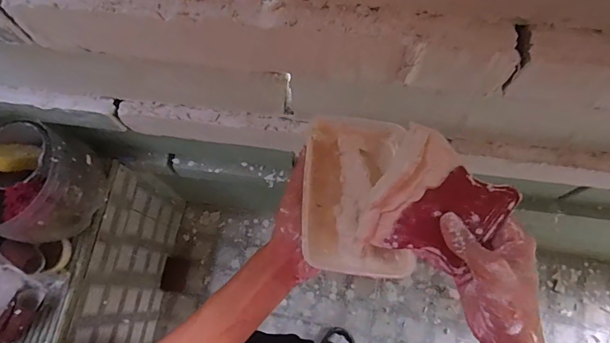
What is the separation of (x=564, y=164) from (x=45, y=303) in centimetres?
105.8

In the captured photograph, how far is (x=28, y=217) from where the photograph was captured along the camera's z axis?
0.726 m

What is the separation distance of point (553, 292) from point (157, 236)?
4.337 feet

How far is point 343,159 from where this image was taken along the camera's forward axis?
1.453 feet

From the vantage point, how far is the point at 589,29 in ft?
1.396

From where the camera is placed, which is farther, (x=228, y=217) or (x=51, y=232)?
(x=228, y=217)

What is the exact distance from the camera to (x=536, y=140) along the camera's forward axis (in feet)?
2.112

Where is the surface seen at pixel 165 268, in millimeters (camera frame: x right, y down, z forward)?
(-477, 332, 1344)

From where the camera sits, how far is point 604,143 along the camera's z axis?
618 mm

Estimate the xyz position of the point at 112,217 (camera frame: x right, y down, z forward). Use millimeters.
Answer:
(-482, 115, 985)

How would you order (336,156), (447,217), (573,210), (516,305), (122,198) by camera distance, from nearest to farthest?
(516,305), (447,217), (336,156), (573,210), (122,198)

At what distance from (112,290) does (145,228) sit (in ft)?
0.648

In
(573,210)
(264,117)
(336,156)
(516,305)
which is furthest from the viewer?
(573,210)

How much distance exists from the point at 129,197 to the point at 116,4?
70.0cm

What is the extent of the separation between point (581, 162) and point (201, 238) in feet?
3.829

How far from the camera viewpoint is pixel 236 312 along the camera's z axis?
0.385m

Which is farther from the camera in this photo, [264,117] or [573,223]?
[573,223]

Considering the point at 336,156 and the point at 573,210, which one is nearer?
the point at 336,156

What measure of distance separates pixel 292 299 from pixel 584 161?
98.4cm

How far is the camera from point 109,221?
971mm

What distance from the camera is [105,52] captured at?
526mm

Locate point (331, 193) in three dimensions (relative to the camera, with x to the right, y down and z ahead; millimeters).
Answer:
(29, 24, 432)

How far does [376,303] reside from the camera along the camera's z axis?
1.341 metres
